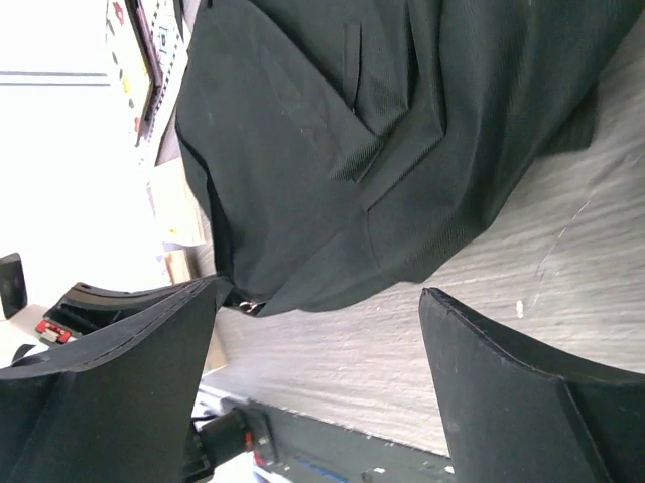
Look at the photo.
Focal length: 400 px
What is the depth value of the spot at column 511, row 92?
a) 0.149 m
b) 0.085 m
a) 0.149 m

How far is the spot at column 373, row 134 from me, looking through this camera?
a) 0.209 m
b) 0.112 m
a) 0.209 m

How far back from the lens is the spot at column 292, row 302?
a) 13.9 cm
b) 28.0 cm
b) 28.0 cm

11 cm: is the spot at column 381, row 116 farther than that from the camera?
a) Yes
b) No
a) Yes

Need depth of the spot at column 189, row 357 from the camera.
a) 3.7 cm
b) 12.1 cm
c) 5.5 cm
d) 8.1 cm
b) 12.1 cm

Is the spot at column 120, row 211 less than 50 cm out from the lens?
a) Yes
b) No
b) No

